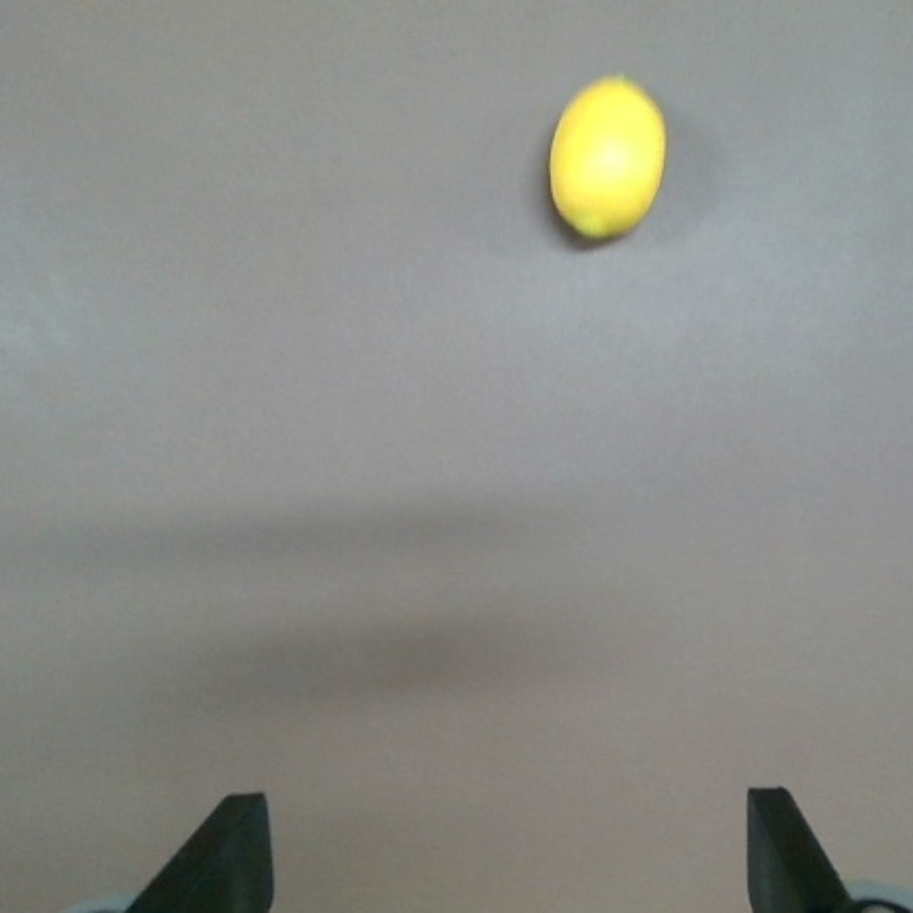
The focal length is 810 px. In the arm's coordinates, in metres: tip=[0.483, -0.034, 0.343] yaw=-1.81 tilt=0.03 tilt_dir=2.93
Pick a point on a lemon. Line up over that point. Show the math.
Lemon: at (608, 151)
Where the gripper would land: (540, 521)
Error right in the picture ≈ 0.038 m
Error up in the picture ≈ 0.203 m
Picture right, in the arm's axes = (cos(yaw), sin(yaw)) = (cos(-1.81), sin(-1.81)) = (-0.237, -0.972)
Picture up, in the arm's axes = (-sin(yaw), cos(yaw)) = (0.972, -0.237)
Move = error right × picture right + error up × picture up = 0.038 × (-0.237, -0.972) + 0.203 × (0.972, -0.237) = (0.188, -0.085) m
Goal = tip + move = (0.483, -0.034) + (0.188, -0.085) = (0.671, -0.119) m
Length of the move = √(0.188² + (-0.085)²) = 0.206 m
Lined up to begin with (within 0.02 m)? 0.206 ≥ 0.02, so no
